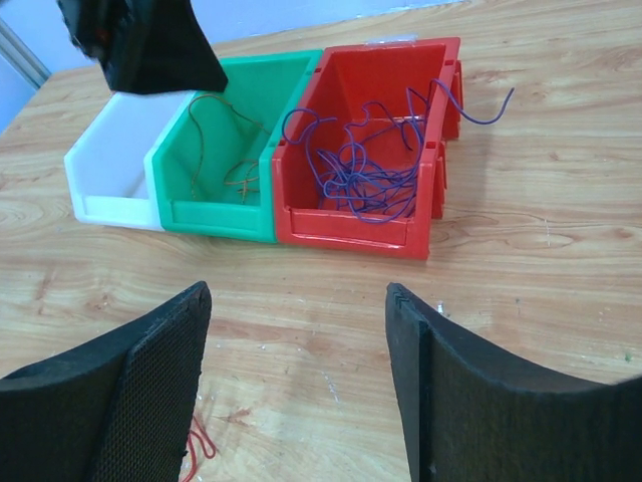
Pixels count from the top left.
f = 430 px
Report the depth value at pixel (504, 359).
Approx. 8.3 cm
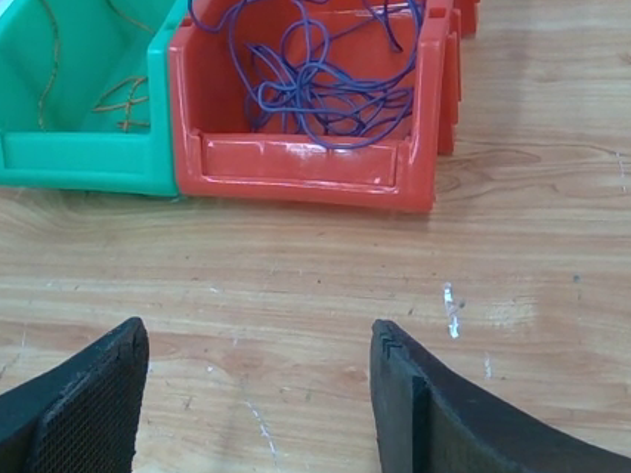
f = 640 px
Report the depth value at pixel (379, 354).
Approx. 13.3 cm
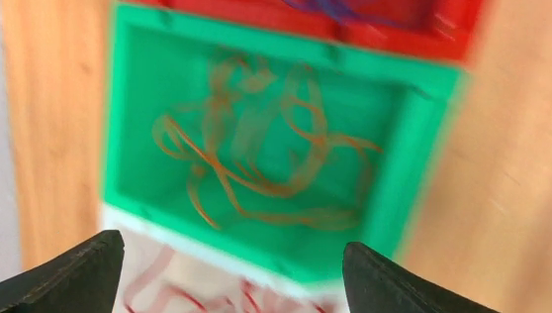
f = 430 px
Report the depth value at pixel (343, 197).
Approx. 28.4 cm
